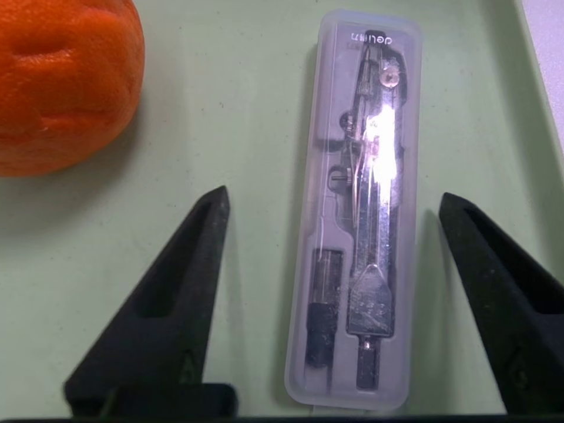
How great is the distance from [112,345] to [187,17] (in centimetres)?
12.5

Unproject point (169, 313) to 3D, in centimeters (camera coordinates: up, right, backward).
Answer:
(-2.2, -2.4, -8.4)

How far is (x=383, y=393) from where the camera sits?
10.7 cm

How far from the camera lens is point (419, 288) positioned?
0.12m

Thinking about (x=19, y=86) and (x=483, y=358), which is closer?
(x=19, y=86)

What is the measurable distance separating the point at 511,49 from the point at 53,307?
0.19m

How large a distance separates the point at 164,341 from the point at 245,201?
0.07 m

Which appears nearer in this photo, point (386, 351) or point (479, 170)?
point (386, 351)

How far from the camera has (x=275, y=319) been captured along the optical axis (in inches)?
4.91

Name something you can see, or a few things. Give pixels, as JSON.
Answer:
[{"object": "clear case", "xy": [357, 212]}]

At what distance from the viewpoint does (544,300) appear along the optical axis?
7.8 cm

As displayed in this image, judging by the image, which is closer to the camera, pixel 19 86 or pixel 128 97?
pixel 19 86

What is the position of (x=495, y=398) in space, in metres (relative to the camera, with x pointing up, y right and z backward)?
(-0.061, 0.070, -0.118)

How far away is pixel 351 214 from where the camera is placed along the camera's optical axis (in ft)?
0.39

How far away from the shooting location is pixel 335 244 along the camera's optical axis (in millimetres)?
116

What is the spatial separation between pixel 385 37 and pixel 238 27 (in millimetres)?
56

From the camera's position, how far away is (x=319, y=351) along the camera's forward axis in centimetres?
10.9

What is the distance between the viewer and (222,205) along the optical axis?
0.380 feet
